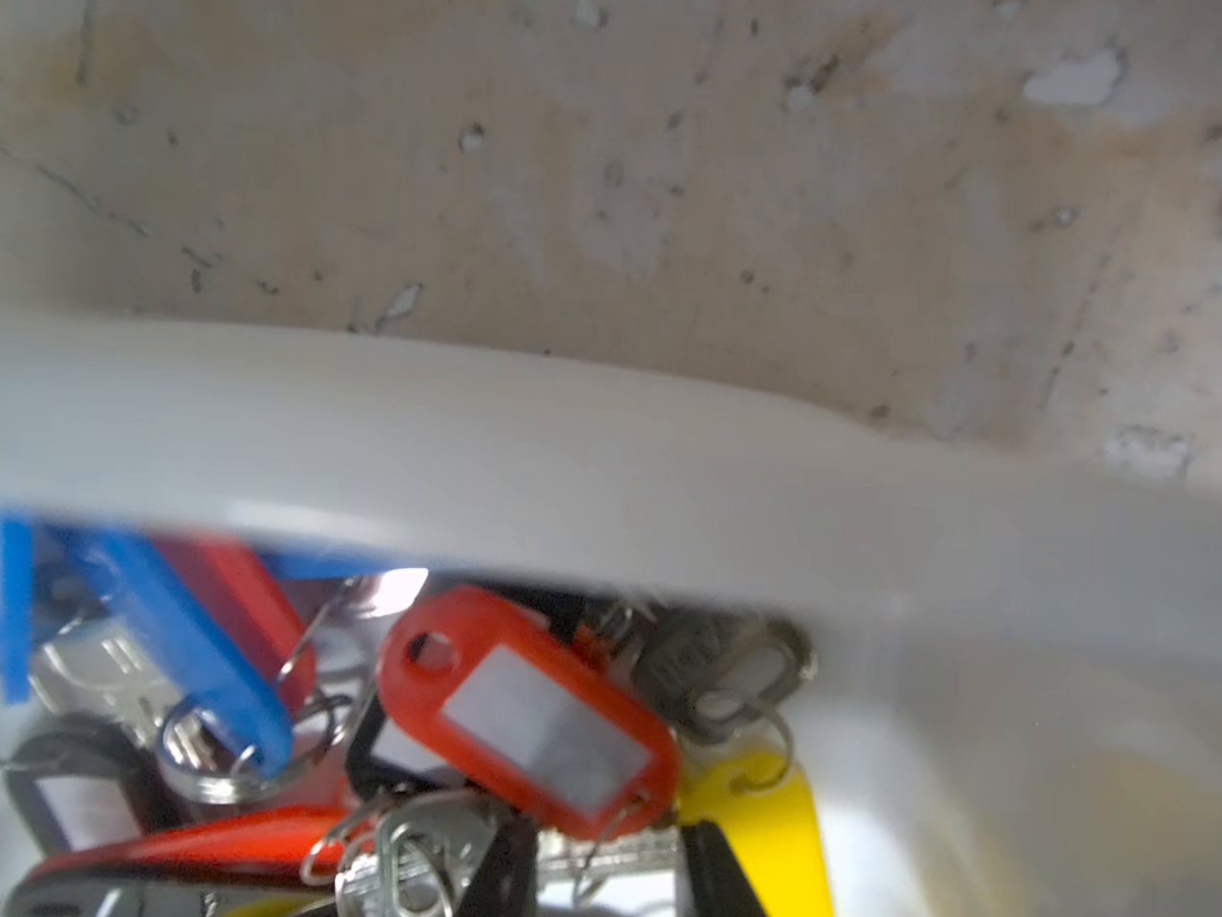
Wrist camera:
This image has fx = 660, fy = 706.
1. I'd like to know the width of the red tag.
2.2 centimetres
2. how long is the thing, the red tag
4.6 centimetres
